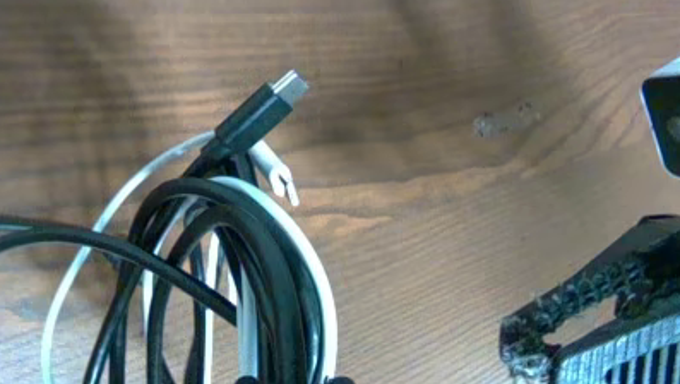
camera proximity the point at [530, 96] vs the point at [190, 126]:
The point at [190, 126].
camera proximity the point at [523, 266] vs the point at [408, 287]:
The point at [408, 287].
camera proximity the point at [247, 69] vs the point at [91, 251]:
The point at [91, 251].
the point at [370, 306] depth estimate:
33.1cm.
the point at [523, 266]–the point at [530, 96] distance:
13.3cm.
dist the point at [247, 69] to the point at [370, 306]:
15.3cm.
